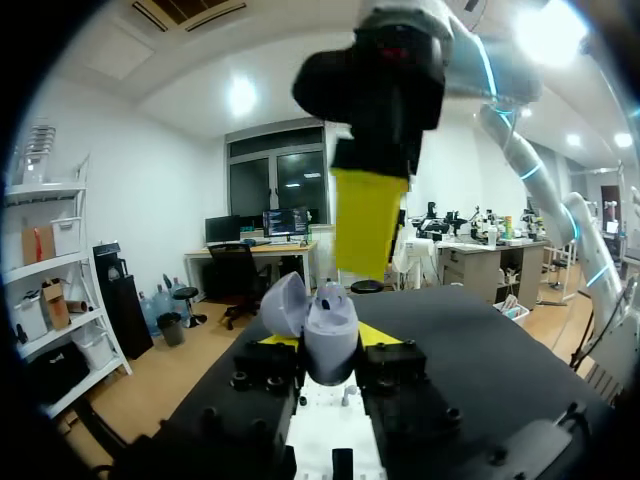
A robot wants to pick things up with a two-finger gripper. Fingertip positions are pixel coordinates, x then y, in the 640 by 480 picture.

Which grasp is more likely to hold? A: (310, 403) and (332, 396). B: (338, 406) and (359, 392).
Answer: B

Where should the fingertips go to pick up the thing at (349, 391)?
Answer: [[339, 394], [359, 406]]

